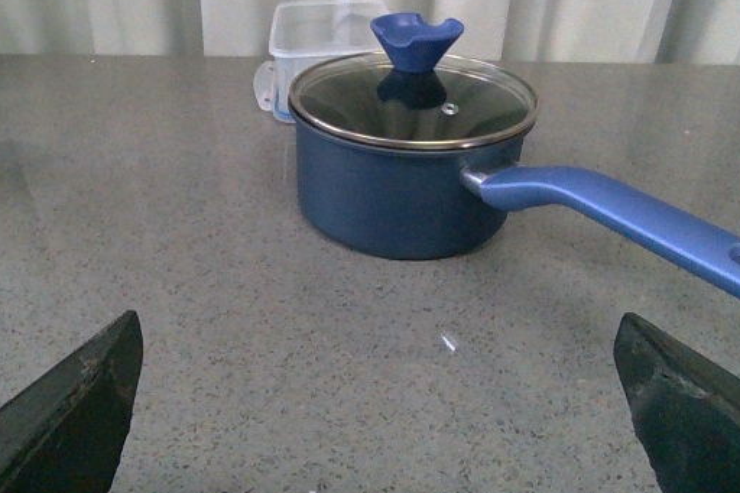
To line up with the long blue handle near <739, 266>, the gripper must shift right.
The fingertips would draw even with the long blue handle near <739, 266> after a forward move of 4 inches.
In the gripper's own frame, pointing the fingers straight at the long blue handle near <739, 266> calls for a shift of 6 inches to the right and 3 inches down.
